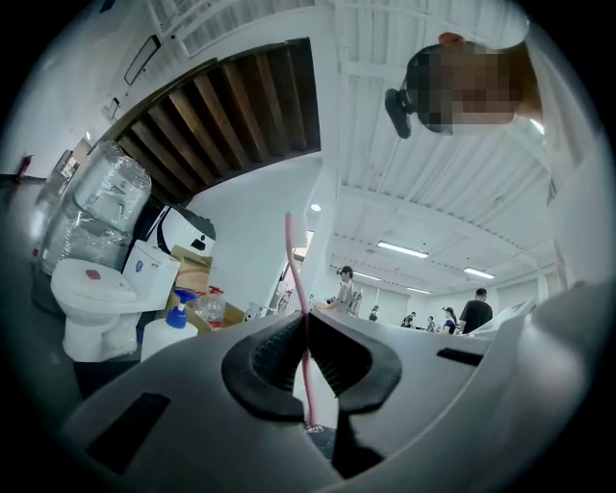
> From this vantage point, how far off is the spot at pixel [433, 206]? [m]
1.874 meters
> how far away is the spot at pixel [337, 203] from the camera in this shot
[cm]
252.4 centimeters
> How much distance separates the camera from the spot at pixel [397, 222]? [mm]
2573 millimeters
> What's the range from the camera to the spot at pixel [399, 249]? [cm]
271.5 centimeters
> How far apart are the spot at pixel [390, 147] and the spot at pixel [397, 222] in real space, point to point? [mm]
1596 millimeters
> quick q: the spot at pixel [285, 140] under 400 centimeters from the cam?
yes
